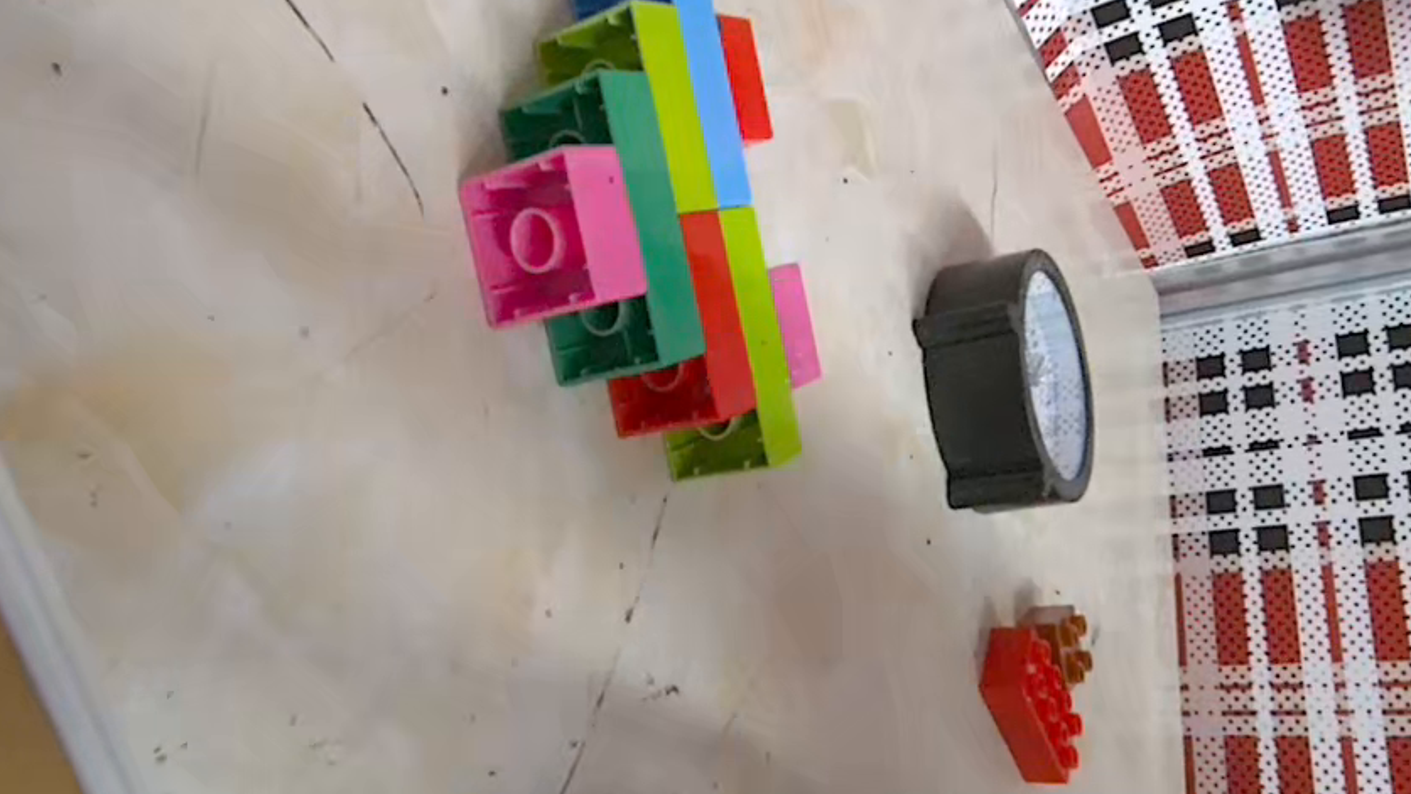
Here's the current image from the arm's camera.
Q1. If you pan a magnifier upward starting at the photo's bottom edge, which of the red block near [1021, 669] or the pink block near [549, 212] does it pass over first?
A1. the red block

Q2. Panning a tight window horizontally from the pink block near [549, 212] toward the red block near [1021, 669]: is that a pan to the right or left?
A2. right

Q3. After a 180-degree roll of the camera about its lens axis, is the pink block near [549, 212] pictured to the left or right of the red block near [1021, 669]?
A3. right

